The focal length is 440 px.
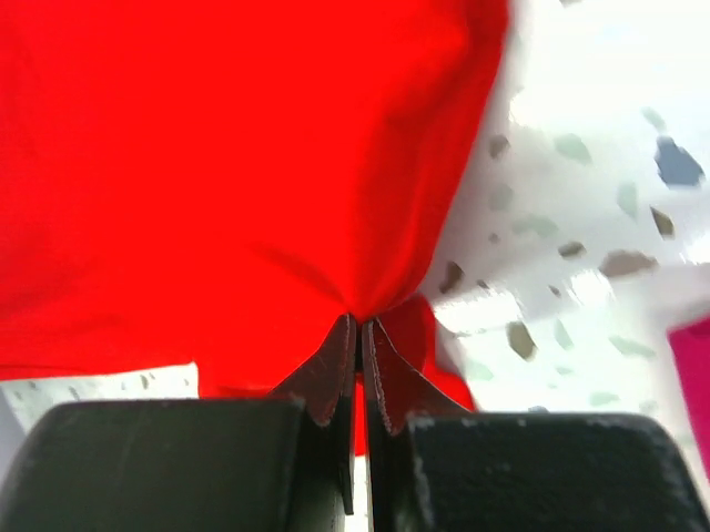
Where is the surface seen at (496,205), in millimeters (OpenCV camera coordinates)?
(63, -32, 208)

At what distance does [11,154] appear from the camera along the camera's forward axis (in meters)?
0.315

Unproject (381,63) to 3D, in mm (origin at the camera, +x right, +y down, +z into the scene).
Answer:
(8, -94, 195)

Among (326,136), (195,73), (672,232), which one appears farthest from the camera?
(195,73)

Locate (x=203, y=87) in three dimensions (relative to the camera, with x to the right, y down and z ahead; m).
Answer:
(-0.090, -0.104, 0.243)

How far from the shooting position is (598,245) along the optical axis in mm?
191

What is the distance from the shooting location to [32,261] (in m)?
0.335

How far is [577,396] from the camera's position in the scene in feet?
0.708

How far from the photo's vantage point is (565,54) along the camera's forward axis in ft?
0.576

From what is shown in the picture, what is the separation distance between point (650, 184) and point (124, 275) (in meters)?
0.323

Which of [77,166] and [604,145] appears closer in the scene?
[604,145]

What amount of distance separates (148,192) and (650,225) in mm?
283

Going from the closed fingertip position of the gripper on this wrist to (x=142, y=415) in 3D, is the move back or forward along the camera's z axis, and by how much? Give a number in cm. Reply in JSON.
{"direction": "back", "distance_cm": 11.6}

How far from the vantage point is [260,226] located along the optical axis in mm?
255

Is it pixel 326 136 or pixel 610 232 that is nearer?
pixel 610 232

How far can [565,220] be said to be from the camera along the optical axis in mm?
195

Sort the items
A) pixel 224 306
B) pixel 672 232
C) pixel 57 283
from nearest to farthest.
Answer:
pixel 672 232 → pixel 224 306 → pixel 57 283

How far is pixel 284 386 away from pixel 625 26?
0.180m

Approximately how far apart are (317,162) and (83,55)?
174 millimetres

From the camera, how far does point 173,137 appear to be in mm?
263

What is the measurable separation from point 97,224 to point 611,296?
325 mm

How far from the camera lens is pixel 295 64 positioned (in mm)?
217

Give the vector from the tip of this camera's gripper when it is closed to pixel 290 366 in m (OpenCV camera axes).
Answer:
(-0.046, 0.042, 0.129)

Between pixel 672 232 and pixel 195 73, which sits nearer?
pixel 672 232

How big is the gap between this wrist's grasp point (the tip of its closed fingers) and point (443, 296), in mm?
98

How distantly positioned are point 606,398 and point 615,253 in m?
0.073

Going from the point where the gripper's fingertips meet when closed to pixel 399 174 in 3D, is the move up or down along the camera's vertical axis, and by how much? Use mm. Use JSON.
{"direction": "up", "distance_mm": 63}
